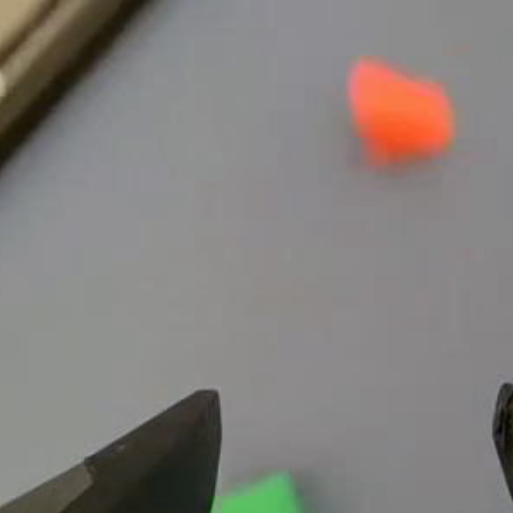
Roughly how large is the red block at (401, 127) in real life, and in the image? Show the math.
Actual size ≈ 4.2 cm
Endpoints: (401, 73), (401, 162)
Size in the image = 162 - 73 = 89 px
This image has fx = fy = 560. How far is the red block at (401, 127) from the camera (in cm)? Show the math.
Depth = focal length * actual size / size in the image = 560 * 4.2 / 89 = 26.4 cm
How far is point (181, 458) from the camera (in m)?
0.079
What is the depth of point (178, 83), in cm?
30.3
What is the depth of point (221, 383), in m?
0.258
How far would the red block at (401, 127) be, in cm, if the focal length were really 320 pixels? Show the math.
Depth = focal length * actual size / size in the image = 320 * 4.2 / 89 = 15.1 cm
